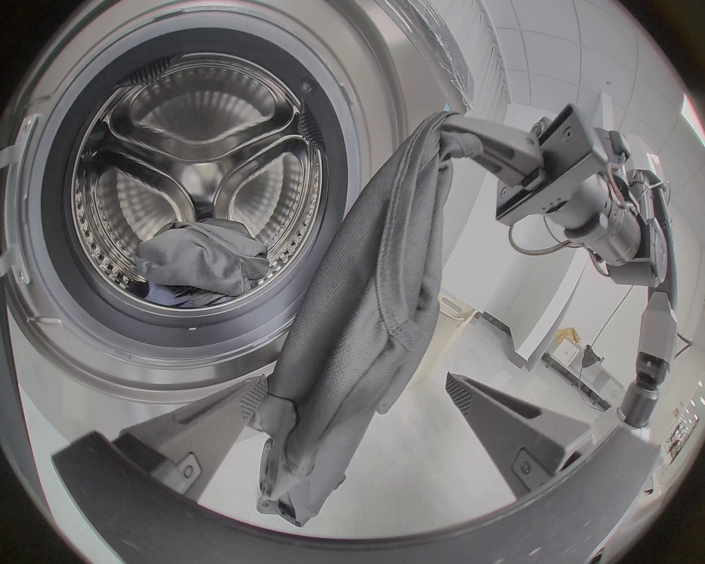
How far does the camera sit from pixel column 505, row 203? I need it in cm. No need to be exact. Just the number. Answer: 14
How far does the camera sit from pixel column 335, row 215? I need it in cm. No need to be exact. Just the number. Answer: 22
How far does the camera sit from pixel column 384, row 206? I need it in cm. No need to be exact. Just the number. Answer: 10
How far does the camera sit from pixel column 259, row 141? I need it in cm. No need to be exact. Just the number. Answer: 32
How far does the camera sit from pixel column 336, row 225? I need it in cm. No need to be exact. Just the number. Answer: 22
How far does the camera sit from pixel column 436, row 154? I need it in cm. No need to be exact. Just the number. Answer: 9
